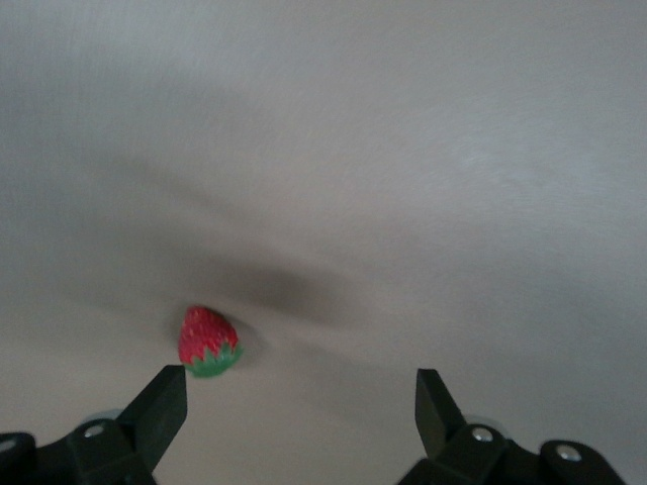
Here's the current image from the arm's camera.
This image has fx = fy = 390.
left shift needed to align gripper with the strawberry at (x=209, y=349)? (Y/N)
Y

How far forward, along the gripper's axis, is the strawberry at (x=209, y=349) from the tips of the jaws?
29mm more.

